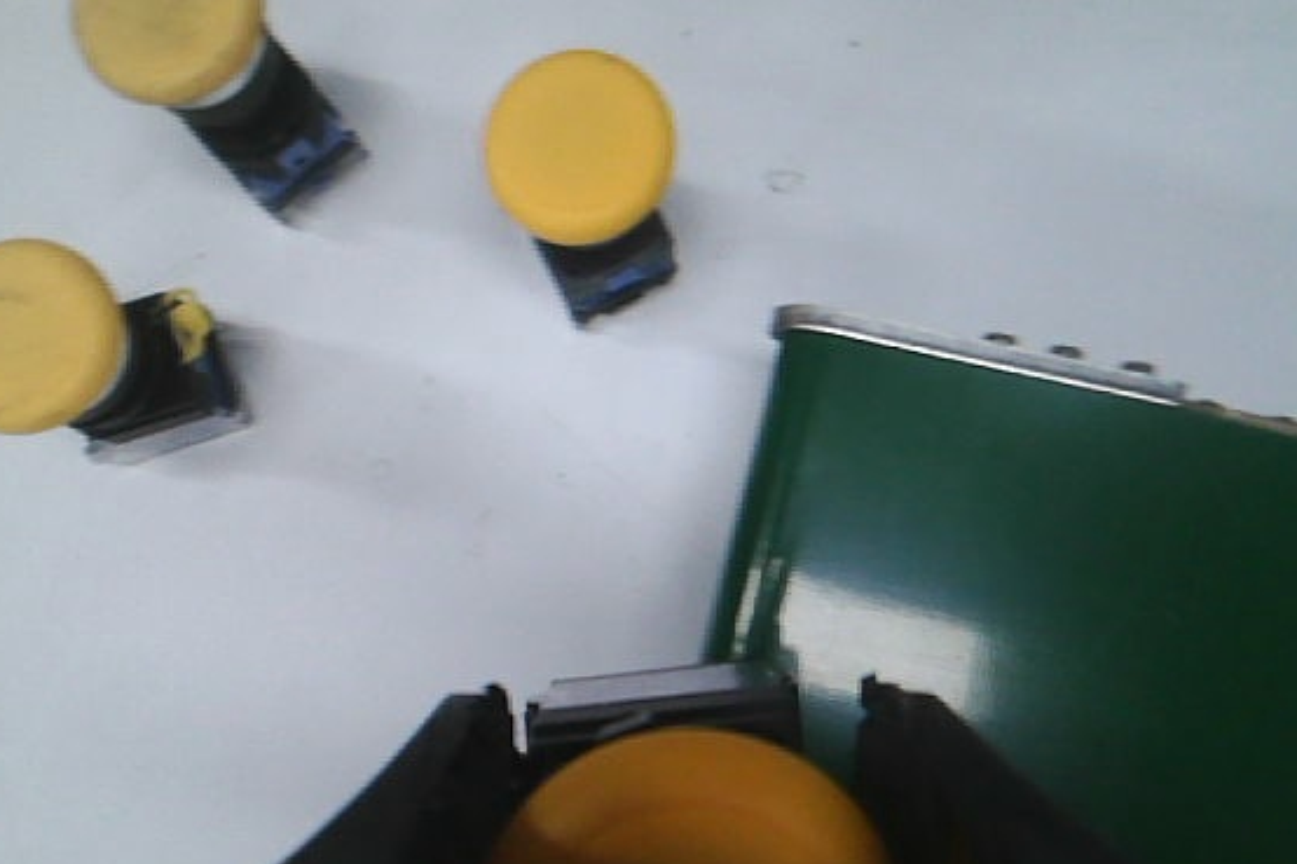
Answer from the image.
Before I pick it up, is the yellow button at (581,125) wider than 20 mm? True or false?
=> true
